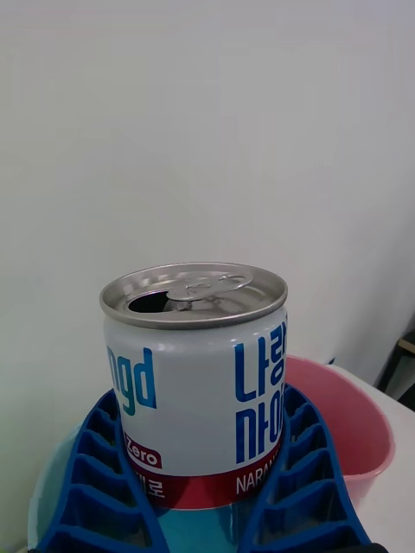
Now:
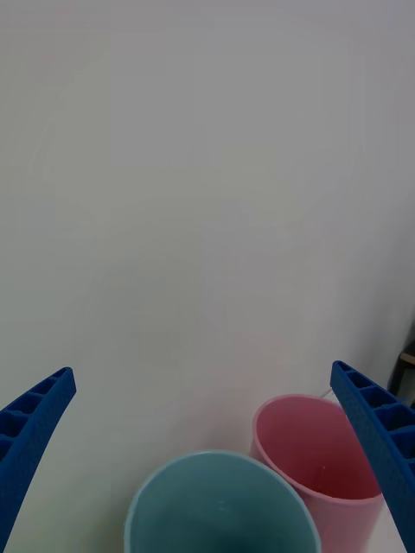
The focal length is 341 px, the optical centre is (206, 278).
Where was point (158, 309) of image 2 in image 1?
[119, 227]
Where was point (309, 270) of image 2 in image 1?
[314, 222]
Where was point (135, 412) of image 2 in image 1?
[83, 353]
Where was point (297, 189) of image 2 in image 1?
[311, 114]
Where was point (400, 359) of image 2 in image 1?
[398, 345]
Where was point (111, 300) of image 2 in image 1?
[53, 199]
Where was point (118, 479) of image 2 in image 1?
[58, 431]
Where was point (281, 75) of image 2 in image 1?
out of view
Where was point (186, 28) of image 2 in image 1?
out of view
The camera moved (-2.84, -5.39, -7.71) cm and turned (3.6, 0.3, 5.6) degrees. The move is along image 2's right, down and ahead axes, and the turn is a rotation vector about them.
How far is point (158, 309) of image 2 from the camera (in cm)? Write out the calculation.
Match in image 1: (119, 227)
Lens distortion: small
Corrected for the turn = (119, 227) rotated by (-3.6, -0.3, -5.6) degrees = (114, 257)
Parallax in y = 257 - 309 = -52 px
Pixels from centre = 257 - 278 = -21 px
Depth = (focal length * move down - pixels from centre * move ahead) / parallax = (341 * (-5.39) - (-21) * (-7.71)) / (-52) = (-1837.99 - 161.91) / (-52) = -1999.9 / (-52) = 38.5 cm
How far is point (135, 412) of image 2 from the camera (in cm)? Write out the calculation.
Match in image 1: (83, 353)
Lens distortion: small
Corrected for the turn = (83, 353) rotated by (-3.6, -0.3, -5.6) degrees = (88, 388)
Parallax in x = 88 - 135 = -47 px
Pixels from centre = 88 - 206 = -118 px
Depth = (focal length * move right - pixels from centre * move ahead) / parallax = (341 * (-2.84) - (-118) * (-7.71)) / (-47) = (-968.44 - 909.78) / (-47) = -1878.22 / (-47) = 40.0 cm
